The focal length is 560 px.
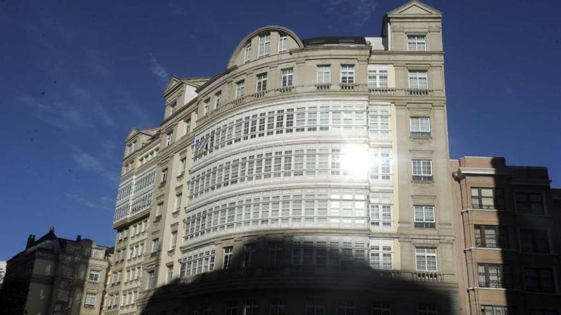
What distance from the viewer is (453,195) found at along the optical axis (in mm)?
43688

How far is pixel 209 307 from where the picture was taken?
45.2 metres

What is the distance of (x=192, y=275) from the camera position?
48.0 metres

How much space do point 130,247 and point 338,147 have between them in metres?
32.4

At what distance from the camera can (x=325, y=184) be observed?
4316 centimetres

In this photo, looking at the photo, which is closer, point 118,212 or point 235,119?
point 235,119

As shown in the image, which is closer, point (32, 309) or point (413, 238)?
point (413, 238)

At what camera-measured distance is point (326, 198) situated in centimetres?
4281

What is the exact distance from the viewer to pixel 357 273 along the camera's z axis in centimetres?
4047

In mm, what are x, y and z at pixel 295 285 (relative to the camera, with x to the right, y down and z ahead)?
(1085, 9284, 40531)

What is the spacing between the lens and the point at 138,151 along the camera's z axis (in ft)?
230

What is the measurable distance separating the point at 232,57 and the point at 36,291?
43078 millimetres

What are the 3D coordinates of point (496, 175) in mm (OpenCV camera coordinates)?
(16961, 1403, 43969)

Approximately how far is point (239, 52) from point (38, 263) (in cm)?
4270

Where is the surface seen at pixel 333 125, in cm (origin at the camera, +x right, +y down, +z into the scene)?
(431, -263, 4528)

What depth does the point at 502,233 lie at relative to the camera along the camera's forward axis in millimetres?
42500

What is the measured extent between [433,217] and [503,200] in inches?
240

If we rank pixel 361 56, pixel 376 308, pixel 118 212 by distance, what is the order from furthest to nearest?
pixel 118 212 → pixel 361 56 → pixel 376 308

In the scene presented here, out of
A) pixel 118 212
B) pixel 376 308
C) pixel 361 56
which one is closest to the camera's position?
pixel 376 308

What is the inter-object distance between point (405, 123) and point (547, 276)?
15647 mm

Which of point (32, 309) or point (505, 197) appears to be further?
point (32, 309)

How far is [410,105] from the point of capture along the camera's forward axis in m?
45.7

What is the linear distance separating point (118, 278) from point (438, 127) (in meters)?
41.6
